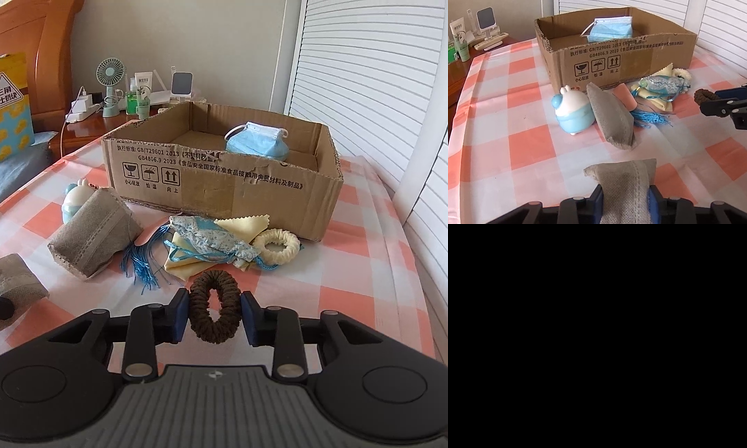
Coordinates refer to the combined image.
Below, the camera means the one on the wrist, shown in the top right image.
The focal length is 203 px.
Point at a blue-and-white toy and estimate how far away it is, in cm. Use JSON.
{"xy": [572, 114], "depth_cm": 20.9}
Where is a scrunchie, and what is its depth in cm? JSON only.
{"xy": [704, 95], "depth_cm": 24.0}
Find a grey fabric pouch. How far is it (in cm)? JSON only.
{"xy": [621, 176], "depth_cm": 15.1}
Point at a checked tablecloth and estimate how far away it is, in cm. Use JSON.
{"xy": [521, 143], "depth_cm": 22.0}
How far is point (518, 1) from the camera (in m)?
0.70
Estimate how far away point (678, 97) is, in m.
0.30
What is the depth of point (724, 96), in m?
0.24
